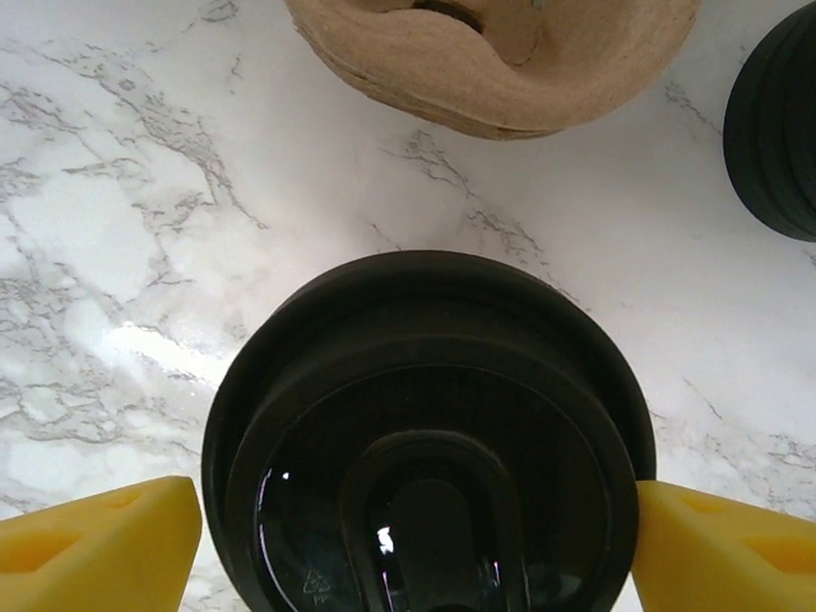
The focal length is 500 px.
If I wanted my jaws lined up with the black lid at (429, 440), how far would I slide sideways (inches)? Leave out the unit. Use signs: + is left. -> -0.1
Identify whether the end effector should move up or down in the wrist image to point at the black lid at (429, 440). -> up
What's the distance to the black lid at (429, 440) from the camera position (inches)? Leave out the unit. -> 3.3
